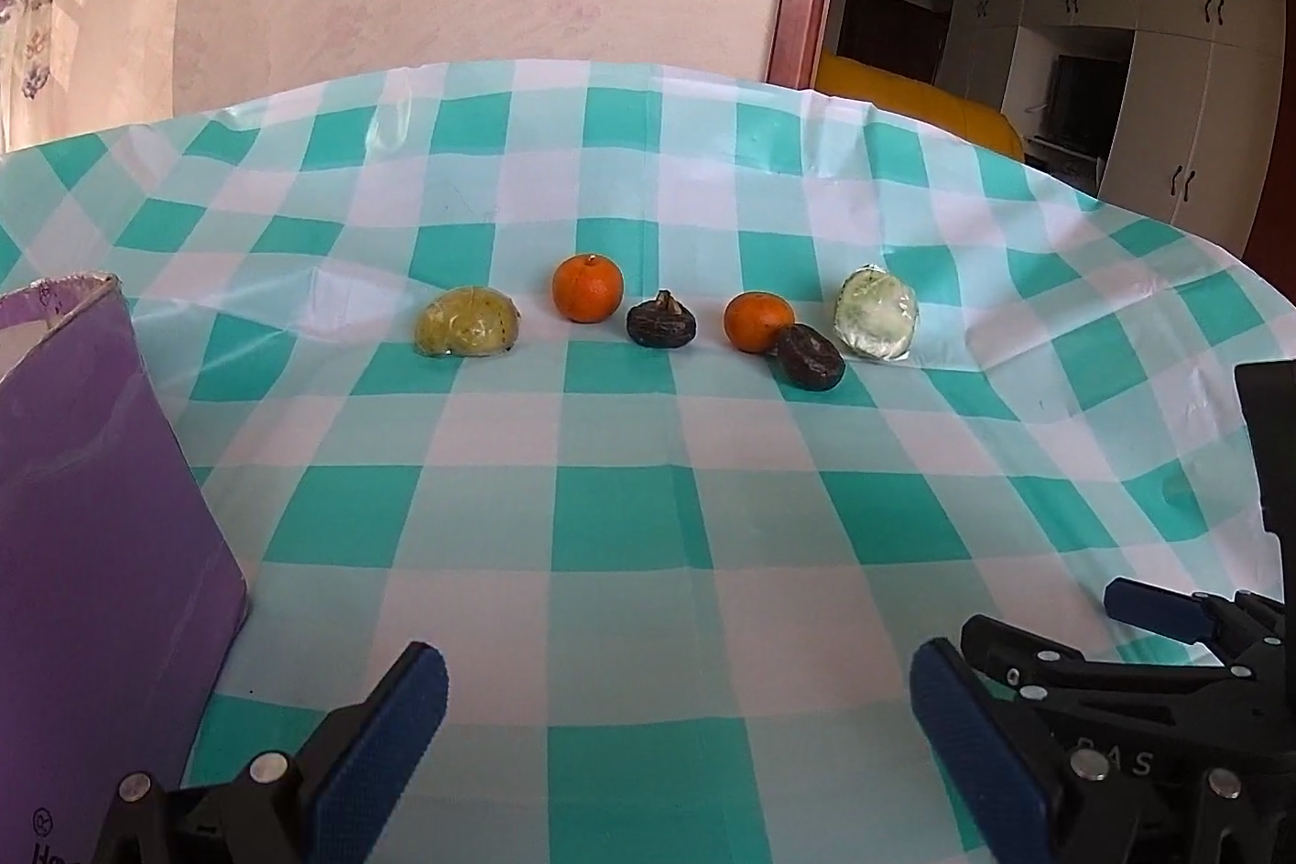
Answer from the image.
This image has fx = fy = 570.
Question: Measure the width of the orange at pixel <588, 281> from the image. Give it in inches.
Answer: 1.7 inches

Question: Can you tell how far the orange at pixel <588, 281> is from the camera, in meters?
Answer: 0.314 meters

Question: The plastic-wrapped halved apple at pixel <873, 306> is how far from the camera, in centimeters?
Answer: 33.1 centimeters

